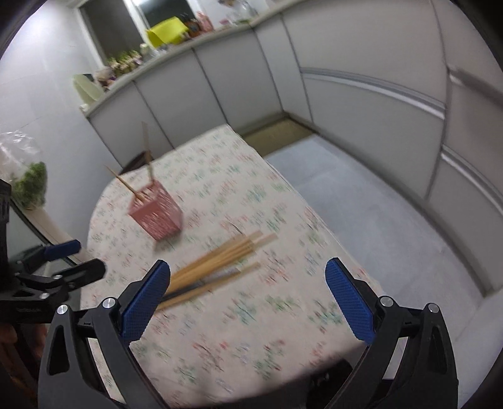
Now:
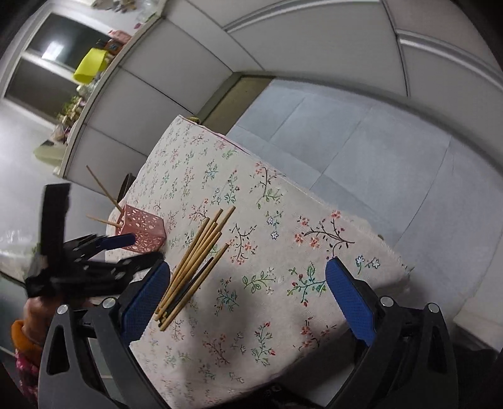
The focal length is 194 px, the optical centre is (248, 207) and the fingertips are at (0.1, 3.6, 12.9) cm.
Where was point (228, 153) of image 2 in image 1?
[279, 186]
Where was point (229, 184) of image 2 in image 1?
[274, 213]
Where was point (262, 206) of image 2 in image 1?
[305, 245]
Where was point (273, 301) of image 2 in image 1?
[294, 324]
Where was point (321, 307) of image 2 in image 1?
[335, 336]
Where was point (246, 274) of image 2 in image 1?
[273, 294]
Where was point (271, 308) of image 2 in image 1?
[290, 329]
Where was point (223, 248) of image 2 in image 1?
[252, 265]
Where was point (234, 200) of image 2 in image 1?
[277, 229]
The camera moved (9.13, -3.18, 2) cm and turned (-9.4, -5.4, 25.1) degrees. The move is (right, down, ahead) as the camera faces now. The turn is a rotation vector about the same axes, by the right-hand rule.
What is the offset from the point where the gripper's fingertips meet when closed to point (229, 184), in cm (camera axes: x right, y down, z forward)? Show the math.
Same point in image 1: (274, 213)
Lens distortion: small
With the camera's turn undone = (274, 213) rotated by (9.4, 5.4, -25.1) degrees = (286, 166)
Shift in x = 286 - 229 = 57 px
Pixels from centre = 286 - 248 = 38 px
Depth = (focal length · move right - pixels from centre · move ahead) / shift = (194 · 9.13 - 38 · 2) / 57 = (1771.22 - 76) / 57 = 1695.22 / 57 = 29.7 cm
Right of the camera = (x - centre x) · depth / focal length = (229 - 248) · 29.7 / 194 = -2.9 cm
Down from the camera = (y - centre y) · depth / focal length = (184 - 207) · 29.7 / 194 = -3.5 cm
Offset = (right, down, depth) - fingertips = (-2.9, -3.5, 29.7) - (0.1, 3.6, 12.9) = (-3.0, -7.1, 16.8) cm
Would the fingertips close on that exact spot? no
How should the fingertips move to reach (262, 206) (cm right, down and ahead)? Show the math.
Same point in image 1: (305, 245)
Lens distortion: small
With the camera's turn undone = (305, 245) rotated by (9.4, 5.4, -25.1) degrees = (329, 182)
Shift in x = 329 - 262 = 67 px
Pixels from centre = 329 - 248 = 81 px
Depth = (focal length · move right - pixels from centre · move ahead) / shift = (194 · 9.13 - 81 · 2) / 67 = (1771.22 - 162) / 67 = 1609.22 / 67 = 24.0 cm
Right of the camera = (x - centre x) · depth / focal length = (262 - 248) · 24.0 / 194 = 1.7 cm
Down from the camera = (y - centre y) · depth / focal length = (206 - 207) · 24.0 / 194 = -0.1 cm
Offset = (right, down, depth) - fingertips = (1.7, -0.1, 24.0) - (0.1, 3.6, 12.9) = (1.6, -3.7, 11.1) cm
Would the fingertips close on that exact spot? no
